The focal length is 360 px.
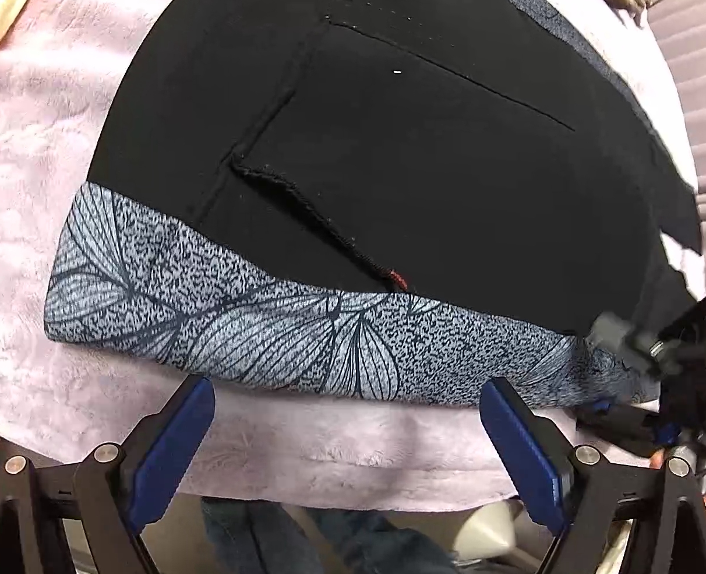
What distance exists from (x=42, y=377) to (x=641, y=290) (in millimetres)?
409

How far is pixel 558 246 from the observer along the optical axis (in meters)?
0.19

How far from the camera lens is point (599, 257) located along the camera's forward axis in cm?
21.3

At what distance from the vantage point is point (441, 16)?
0.547 feet

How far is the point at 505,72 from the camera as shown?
185 millimetres

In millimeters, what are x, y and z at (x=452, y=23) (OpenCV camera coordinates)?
(62, -159, 171)

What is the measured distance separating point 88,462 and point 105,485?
10mm

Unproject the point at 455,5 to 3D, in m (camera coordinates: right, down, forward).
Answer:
(0.068, -0.180, 0.174)

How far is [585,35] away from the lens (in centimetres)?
27.4

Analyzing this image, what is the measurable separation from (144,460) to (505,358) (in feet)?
0.55

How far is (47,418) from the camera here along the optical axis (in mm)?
101

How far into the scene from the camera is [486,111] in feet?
0.56

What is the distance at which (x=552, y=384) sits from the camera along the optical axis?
0.637 feet

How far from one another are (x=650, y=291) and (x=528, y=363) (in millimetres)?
202

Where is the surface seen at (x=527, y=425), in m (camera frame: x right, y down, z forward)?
(0.046, 0.037, 0.083)

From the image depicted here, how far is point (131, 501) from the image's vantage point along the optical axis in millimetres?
53

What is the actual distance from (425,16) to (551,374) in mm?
224
